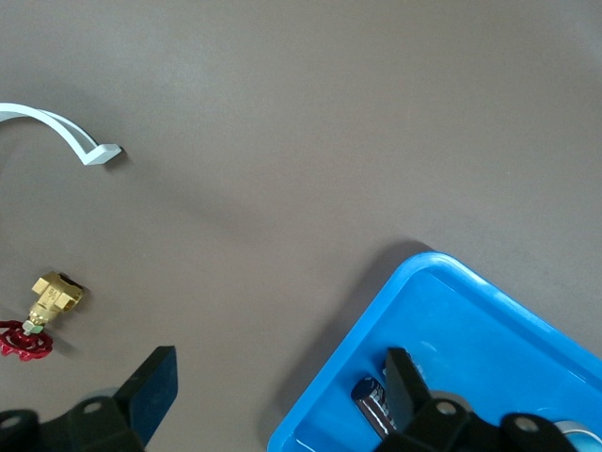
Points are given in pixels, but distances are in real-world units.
The distance separating pixel x=112, y=164 and pixel x=101, y=35 is roughly 11.3 centimeters.
Comparing pixel x=324, y=44 and pixel x=64, y=377, the more distant object is pixel x=64, y=377.
distance from pixel x=366, y=100 to pixel x=324, y=44 is roughly 6.0 centimeters
The 3D distance between pixel x=344, y=33 and pixel x=59, y=210 comes to 30.9 centimeters.
Pixel x=366, y=100 has a depth from the camera of 32.2 centimeters.
